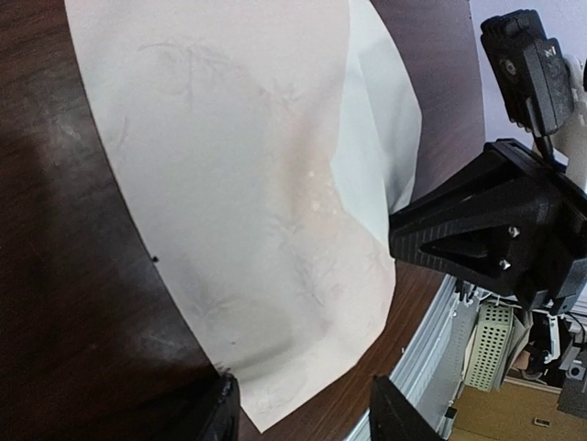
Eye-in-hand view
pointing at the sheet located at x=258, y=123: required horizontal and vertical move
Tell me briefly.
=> 1.5 cm left and 7.9 cm up to line up with the sheet located at x=258, y=123.
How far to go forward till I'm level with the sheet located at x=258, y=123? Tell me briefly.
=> Approximately 3.2 cm.
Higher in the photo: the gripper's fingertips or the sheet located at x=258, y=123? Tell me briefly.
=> The sheet located at x=258, y=123 is higher in the photo.
